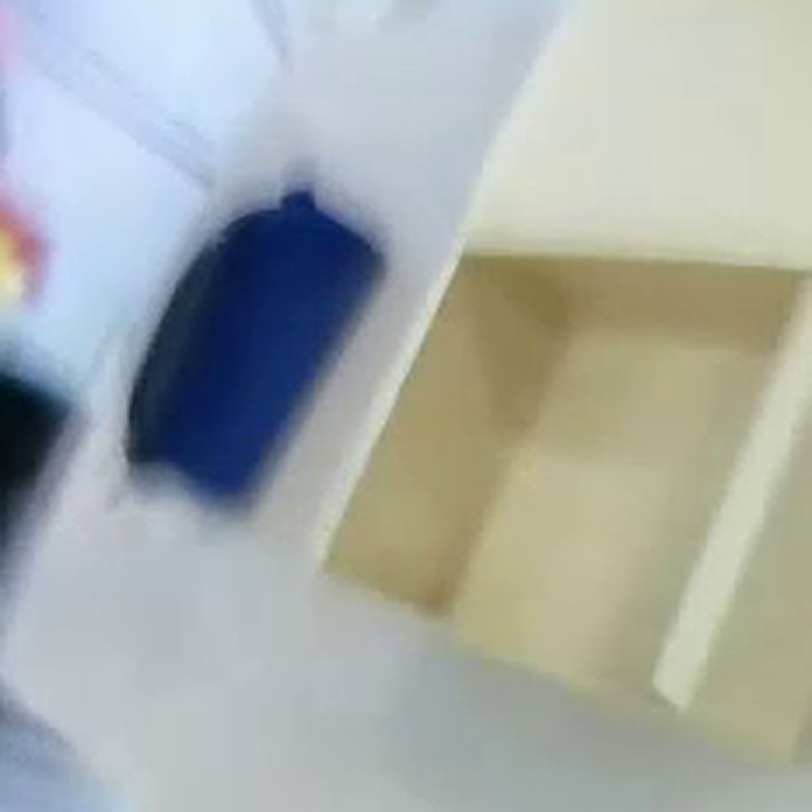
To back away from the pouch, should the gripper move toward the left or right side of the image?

right

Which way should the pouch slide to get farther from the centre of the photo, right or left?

left

